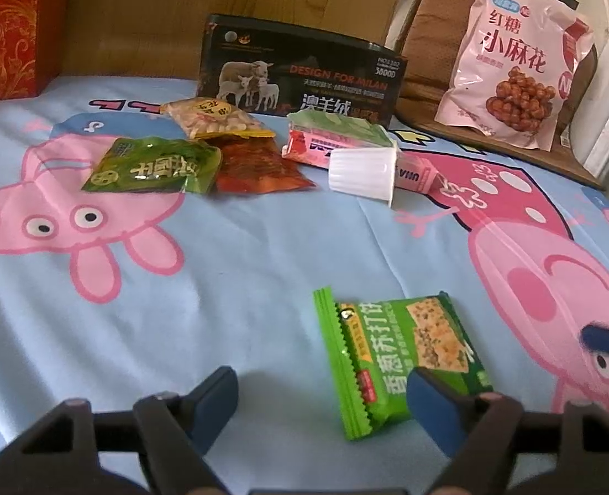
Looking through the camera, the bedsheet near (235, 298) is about 19.0 cm away.
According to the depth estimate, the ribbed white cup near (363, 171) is 26.9 cm from the camera.
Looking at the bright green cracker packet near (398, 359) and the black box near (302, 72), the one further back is the black box.
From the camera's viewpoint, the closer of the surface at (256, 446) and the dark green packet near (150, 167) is the surface at (256, 446).
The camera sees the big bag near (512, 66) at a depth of 42.9 cm.
